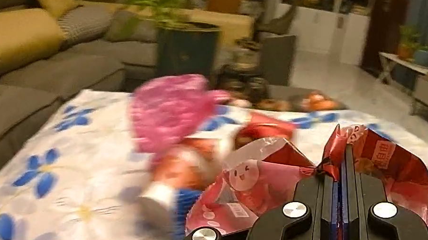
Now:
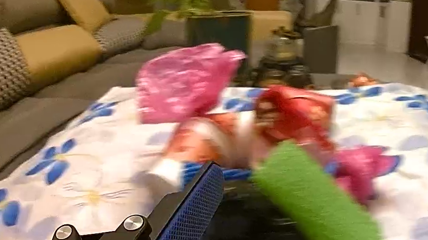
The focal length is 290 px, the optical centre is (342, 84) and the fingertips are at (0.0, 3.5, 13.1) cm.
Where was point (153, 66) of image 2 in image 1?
[143, 95]
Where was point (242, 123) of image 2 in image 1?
[221, 151]
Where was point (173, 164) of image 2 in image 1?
[166, 190]
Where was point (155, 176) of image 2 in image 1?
[149, 199]
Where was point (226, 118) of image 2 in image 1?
[206, 145]
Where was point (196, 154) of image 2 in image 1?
[184, 179]
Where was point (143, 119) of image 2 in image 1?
[139, 147]
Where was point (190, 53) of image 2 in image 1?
[174, 82]
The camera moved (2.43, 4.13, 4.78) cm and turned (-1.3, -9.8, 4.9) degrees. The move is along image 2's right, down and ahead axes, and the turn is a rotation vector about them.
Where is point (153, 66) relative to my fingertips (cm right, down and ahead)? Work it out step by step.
Same point in image 1: (143, 95)
Lens distortion: too large to triangulate
Estimated depth ~ 25.1 cm
Right of the camera ~ -19.3 cm
Down from the camera ~ -1.7 cm
Offset = (right, down, depth) - fingertips = (-19.3, -1.7, 25.1) - (0.0, 3.5, 13.1) = (-19.3, -5.2, 12.0) cm
Is that point where the fingertips would close? no
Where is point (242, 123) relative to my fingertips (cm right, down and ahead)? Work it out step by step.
Same point in image 1: (221, 151)
Lens distortion: too large to triangulate
Estimated depth ~ 29.4 cm
Right of the camera ~ -10.6 cm
Down from the camera ~ 4.2 cm
Offset = (right, down, depth) - fingertips = (-10.6, 4.2, 29.4) - (0.0, 3.5, 13.1) = (-10.6, 0.7, 16.3) cm
Is that point where the fingertips would close? no
